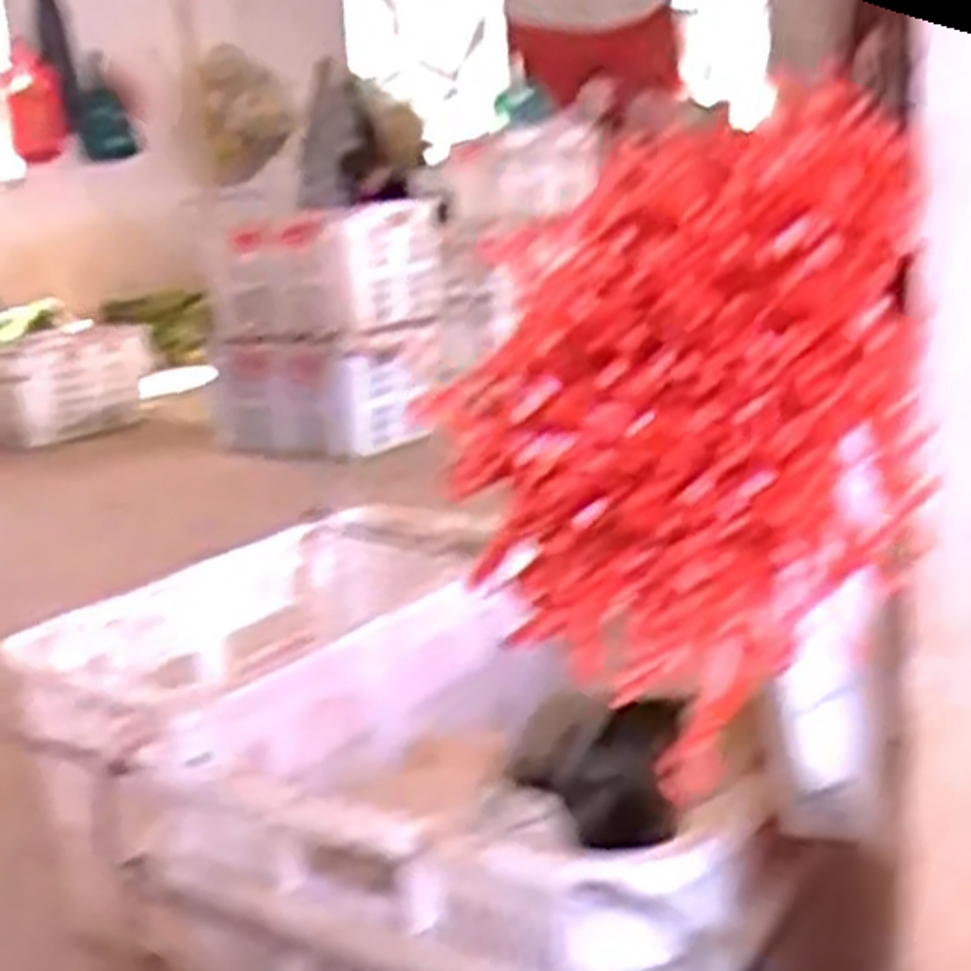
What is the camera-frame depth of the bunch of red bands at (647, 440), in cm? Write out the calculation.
Opposite edges: (682, 128), (682, 800)
Actual span parallel to the image plane ≈ 28.2 cm
Apparent span = 800 - 128 = 672 px
Focal length ≈ 1360 px
Depth = focal length * actual span / apparent span = 1360 * 28.2 / 672 = 57.1 cm
